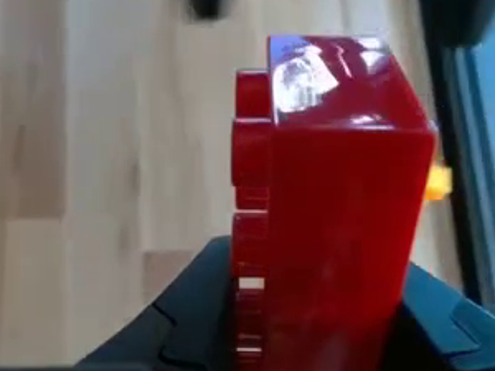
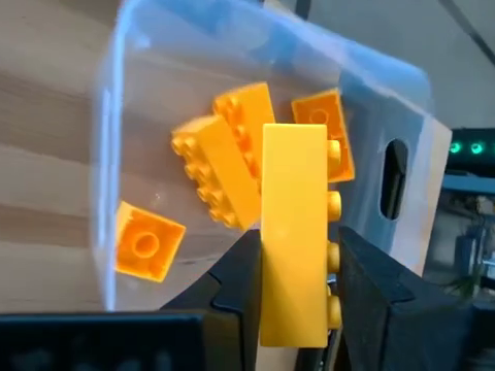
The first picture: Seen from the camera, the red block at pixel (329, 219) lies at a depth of 69 millimetres.
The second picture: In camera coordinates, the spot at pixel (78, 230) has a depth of 180 millimetres.
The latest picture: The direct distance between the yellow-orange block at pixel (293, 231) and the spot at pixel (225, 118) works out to 108 millimetres.
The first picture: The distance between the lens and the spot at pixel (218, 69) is 368 millimetres.
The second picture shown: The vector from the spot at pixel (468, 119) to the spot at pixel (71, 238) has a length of 2604 millimetres.
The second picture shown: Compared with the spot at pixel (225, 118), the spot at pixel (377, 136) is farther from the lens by 59 millimetres.
